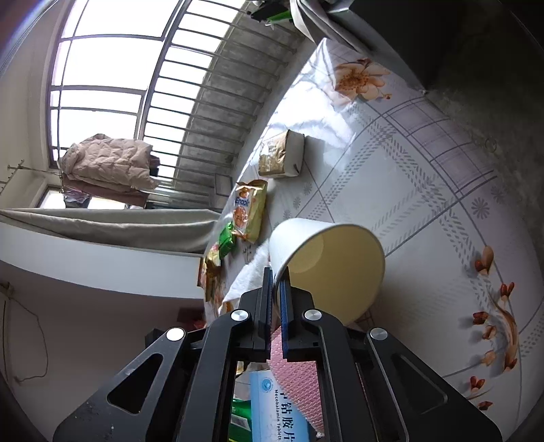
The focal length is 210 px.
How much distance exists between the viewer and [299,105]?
249 millimetres

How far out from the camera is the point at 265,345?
0.228 ft

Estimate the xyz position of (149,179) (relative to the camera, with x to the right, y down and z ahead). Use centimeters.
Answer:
(-97.4, -34.3, 135.8)

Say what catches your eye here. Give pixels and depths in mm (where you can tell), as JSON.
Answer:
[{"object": "white paper cup", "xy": [326, 269]}, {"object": "blue medicine box", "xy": [282, 408]}, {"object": "green wrapper", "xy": [227, 241], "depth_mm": 388}, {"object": "brown-and-white box", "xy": [281, 155], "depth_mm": 225}, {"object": "barred window", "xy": [136, 85]}, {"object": "yellow snack bag", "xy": [250, 211], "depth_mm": 296}]

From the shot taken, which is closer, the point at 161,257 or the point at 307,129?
the point at 307,129

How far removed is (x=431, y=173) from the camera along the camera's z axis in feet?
0.352

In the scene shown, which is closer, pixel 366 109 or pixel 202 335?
pixel 202 335

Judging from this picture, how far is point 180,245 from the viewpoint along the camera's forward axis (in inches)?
48.66

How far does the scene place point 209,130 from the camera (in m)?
1.877

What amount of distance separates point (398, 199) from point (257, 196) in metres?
0.200

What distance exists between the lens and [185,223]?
1352mm

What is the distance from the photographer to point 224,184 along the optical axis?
6.829ft

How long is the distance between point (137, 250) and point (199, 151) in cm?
134.8

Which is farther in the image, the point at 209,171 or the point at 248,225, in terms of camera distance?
the point at 209,171

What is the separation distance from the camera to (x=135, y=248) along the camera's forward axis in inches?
42.22

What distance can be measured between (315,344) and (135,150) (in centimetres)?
185.2

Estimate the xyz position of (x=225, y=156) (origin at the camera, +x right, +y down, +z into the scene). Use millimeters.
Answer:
(-569, -734, 2165)

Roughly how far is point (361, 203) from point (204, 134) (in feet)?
6.909
